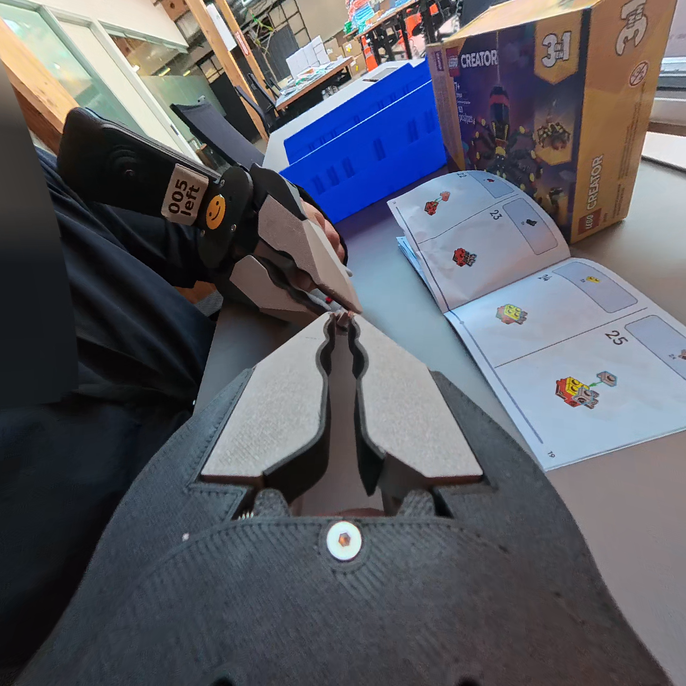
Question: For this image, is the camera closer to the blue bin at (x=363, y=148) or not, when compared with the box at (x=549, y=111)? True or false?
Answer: false

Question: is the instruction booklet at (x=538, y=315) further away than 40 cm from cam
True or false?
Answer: false

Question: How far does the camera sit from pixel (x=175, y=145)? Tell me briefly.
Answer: Somewhere near 398.4 cm.

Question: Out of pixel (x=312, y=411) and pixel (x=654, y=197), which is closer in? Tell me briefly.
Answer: pixel (x=312, y=411)

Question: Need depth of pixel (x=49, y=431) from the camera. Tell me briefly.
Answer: About 22.3 cm from the camera.

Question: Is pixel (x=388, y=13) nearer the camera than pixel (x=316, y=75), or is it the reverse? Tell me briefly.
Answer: Pixel (x=316, y=75) sits closer.

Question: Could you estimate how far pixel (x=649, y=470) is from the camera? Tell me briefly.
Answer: The depth is 13.2 cm.

